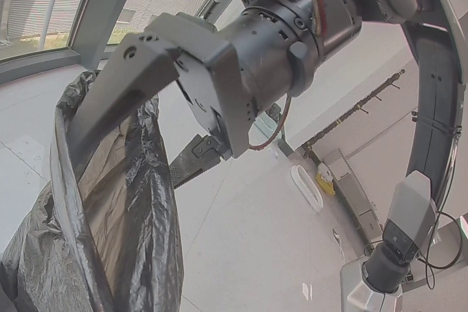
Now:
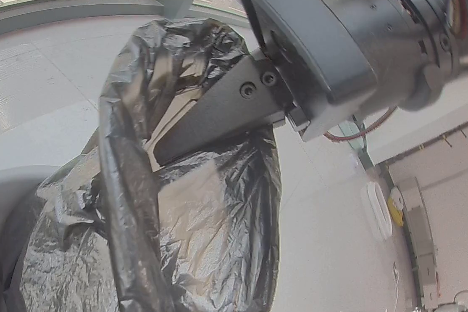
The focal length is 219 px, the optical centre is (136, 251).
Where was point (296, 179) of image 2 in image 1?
[217, 188]
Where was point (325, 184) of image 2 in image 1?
[246, 184]
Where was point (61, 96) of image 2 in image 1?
[5, 165]
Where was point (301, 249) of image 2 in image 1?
[231, 246]
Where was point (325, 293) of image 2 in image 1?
[263, 276]
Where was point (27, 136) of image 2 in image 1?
out of view
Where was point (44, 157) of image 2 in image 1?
[3, 223]
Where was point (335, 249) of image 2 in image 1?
[265, 236]
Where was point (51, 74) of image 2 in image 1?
out of view
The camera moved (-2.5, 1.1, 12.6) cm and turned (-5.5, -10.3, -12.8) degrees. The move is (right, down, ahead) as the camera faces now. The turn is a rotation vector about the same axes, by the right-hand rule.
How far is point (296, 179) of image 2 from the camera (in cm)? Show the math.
Same point in image 1: (217, 188)
Lens distortion: too large to triangulate
Estimated depth ≈ 70.4 cm
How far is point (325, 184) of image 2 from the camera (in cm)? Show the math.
Same point in image 1: (246, 184)
Lens distortion: too large to triangulate
Estimated depth ≈ 80.7 cm
